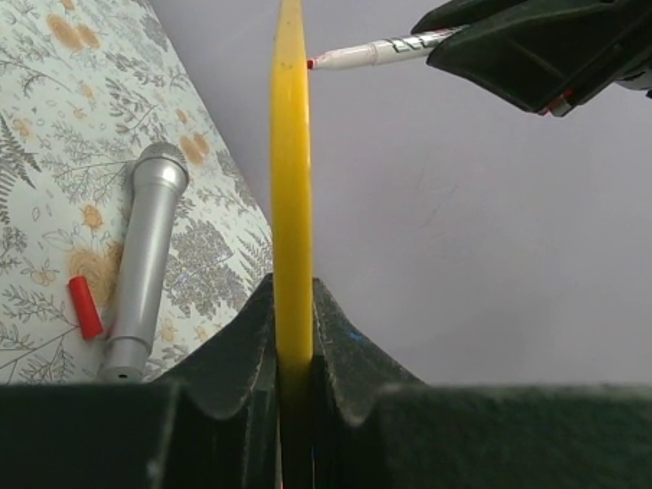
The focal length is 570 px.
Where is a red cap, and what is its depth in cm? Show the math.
Pixel: (90, 323)
Edges: (74, 277), (94, 336)
Span in pixels = √((94 − 74)² + (336 − 277)²) = 62 px
Actual span ≈ 4.1 cm
Distance = focal length × actual span ÷ span in pixels = 570 × 4.1 ÷ 62 = 37.7 cm
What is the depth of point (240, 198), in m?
0.709
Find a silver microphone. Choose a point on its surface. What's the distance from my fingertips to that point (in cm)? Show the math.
Where the fingertips would meet: at (296, 288), depth ≈ 14.9 cm
Silver microphone: at (160, 175), depth ≈ 48.0 cm
Forward = object depth − fingertip depth = 48.0 − 14.9 = 33.1 cm
Right of the fingertips ≈ -11.8 cm
Down from the fingertips ≈ -5.6 cm
Distance = √(forward² + right² + down²) = √(33.1² + (-11.8)² + (-5.6)²) = 35.6 cm
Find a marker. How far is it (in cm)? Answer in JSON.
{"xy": [394, 49], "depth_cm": 23.8}
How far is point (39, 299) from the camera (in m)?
0.343
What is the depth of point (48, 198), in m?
0.396
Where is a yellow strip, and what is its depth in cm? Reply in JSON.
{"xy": [292, 221], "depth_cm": 8.8}
